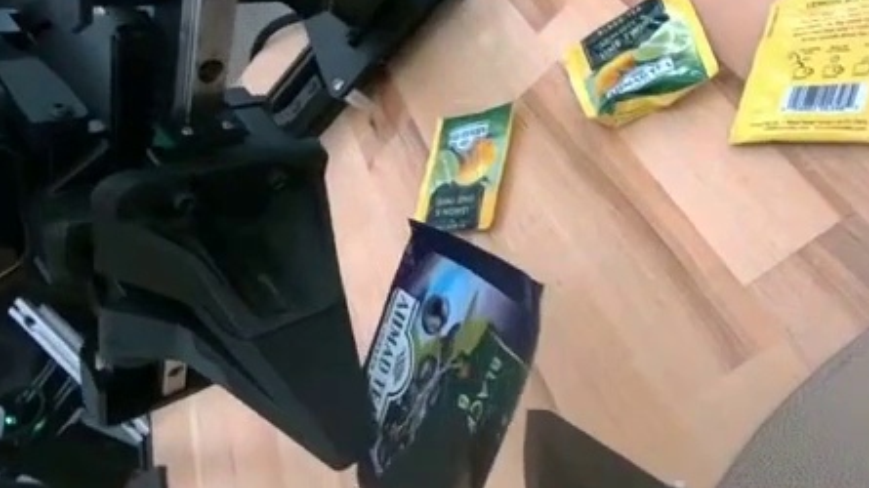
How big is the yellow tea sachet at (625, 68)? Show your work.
Actual size ≈ 6.6 cm
Edges: (577, 93), (704, 29)
Apparent size = √((704 - 577)² + (93 - 29)²) = 142 px
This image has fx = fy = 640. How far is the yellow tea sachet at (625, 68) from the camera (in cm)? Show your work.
Distance = focal length × actual size / apparent size = 640 × 6.6 / 142 = 29.7 cm
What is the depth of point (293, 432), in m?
0.155
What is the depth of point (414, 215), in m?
0.388
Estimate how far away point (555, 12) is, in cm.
36.3
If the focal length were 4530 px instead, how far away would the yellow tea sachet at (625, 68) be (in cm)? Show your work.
Distance = focal length × actual size / apparent size = 4530 × 6.6 / 142 = 210.5 cm
